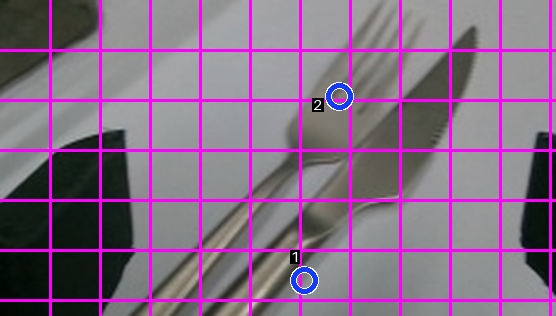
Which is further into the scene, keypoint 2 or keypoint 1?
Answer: Keypoint 2.
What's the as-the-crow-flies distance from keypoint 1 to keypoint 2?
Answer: About 7.2 centimetres.
